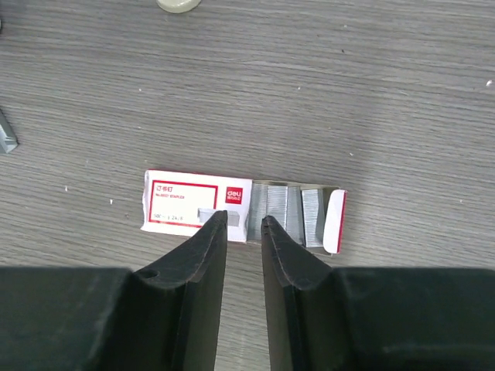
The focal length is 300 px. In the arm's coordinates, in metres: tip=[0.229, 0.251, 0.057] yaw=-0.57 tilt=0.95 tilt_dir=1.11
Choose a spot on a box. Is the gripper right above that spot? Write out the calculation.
Box: at (179, 200)
Where the gripper would land: (251, 219)
Offset right in the picture ≈ -0.045 m
Offset up in the picture ≈ 0.011 m
Picture right, in the arm's axes = (cos(yaw), sin(yaw)) = (cos(-0.57), sin(-0.57)) = (0.842, -0.540)
Picture up, in the arm's axes = (-sin(yaw), cos(yaw)) = (0.540, 0.842)
Move = offset right * picture right + offset up * picture up = -0.045 * (0.842, -0.540) + 0.011 * (0.540, 0.842) = (-0.032, 0.034) m
Goal = tip + move = (0.229, 0.251) + (-0.032, 0.034) = (0.197, 0.285) m
Length of the move = sqrt((-0.032)^2 + 0.034^2) = 0.047 m
Lined up (within 0.02 m)? 0.047 >= 0.02, so no
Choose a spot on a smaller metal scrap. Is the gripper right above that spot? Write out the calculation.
Smaller metal scrap: at (8, 137)
Where the gripper would land: (251, 219)
Offset right in the picture ≈ -0.171 m
Offset up in the picture ≈ 0.053 m
Picture right, in the arm's axes = (cos(yaw), sin(yaw)) = (cos(-0.57), sin(-0.57)) = (0.842, -0.540)
Picture up, in the arm's axes = (-sin(yaw), cos(yaw)) = (0.540, 0.842)
Move = offset right * picture right + offset up * picture up = -0.171 * (0.842, -0.540) + 0.053 * (0.540, 0.842) = (-0.115, 0.137) m
Goal = tip + move = (0.229, 0.251) + (-0.115, 0.137) = (0.114, 0.388) m
Length of the move = sqrt((-0.115)^2 + 0.137^2) = 0.179 m
Lined up (within 0.02 m)? 0.179 >= 0.02, so no
